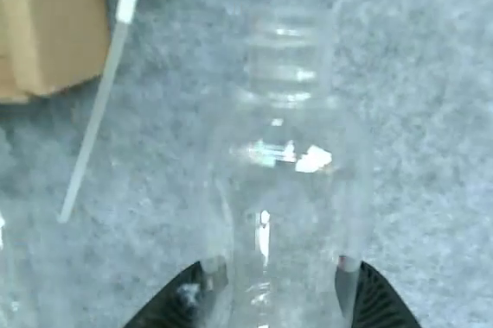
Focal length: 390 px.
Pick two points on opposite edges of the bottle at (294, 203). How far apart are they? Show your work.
Physical size ≈ 5.6 cm
Opposite edges: (210, 202), (366, 205)
Size in pixels = sqrt((366 - 210)^2 + (205 - 202)^2) = 156 px
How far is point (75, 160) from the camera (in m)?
0.140
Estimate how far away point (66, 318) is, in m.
0.173
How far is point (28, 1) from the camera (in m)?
0.079
